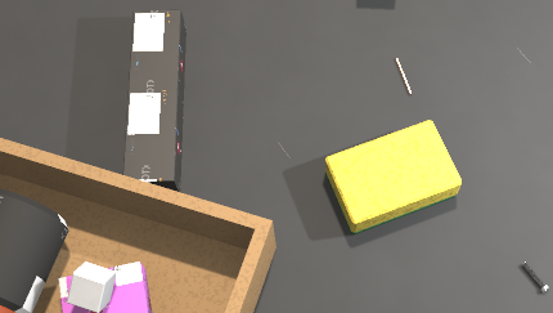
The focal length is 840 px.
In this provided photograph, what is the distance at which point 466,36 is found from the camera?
0.869 m

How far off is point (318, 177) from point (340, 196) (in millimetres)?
46

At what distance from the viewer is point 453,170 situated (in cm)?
77.2

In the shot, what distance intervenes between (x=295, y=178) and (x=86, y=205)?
0.200 meters

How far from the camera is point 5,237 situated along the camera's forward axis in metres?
0.709

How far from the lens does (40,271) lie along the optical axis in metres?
0.728

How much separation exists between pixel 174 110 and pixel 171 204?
11.4cm

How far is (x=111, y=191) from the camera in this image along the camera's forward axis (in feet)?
2.477

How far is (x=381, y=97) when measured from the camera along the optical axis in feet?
2.771

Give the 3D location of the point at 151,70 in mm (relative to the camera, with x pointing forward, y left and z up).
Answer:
(824, 121, 83)

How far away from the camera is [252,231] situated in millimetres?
723

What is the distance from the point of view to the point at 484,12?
88.0cm

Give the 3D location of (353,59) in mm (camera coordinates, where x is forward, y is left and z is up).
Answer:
(863, -78, 98)
